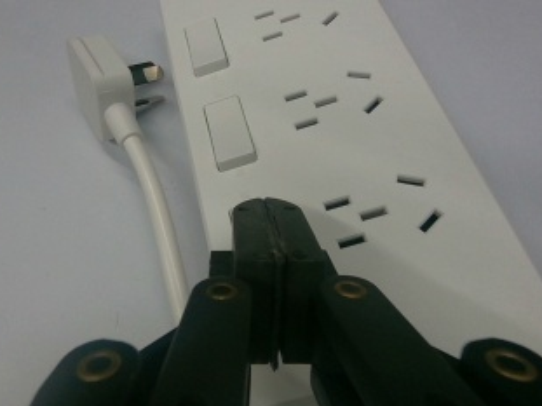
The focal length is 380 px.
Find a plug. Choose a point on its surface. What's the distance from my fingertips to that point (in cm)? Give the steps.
Where the fingertips would meet: pixel (261, 230), depth ≈ 11.2 cm
Plug: pixel (105, 81), depth ≈ 14.6 cm
Forward = object depth − fingertip depth = 14.6 − 11.2 = 3.4 cm
Right of the fingertips ≈ -5.7 cm
Down from the fingertips ≈ -5.6 cm
Total distance = √(forward² + right² + down²) = √(3.4² + (-5.7)² + (-5.6)²) = 8.7 cm
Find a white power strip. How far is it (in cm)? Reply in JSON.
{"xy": [319, 131], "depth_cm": 12.7}
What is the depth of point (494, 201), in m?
0.11
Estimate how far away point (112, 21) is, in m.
0.21
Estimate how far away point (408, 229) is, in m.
0.11
